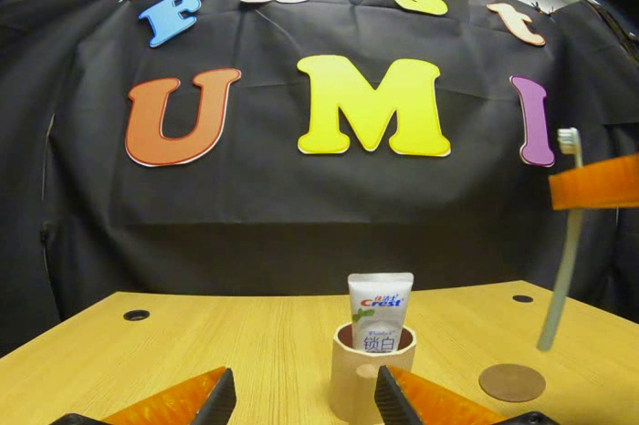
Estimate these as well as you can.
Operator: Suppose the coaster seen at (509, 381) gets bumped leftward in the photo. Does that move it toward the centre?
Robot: Yes
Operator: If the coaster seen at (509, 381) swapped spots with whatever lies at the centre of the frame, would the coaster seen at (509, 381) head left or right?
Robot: Left
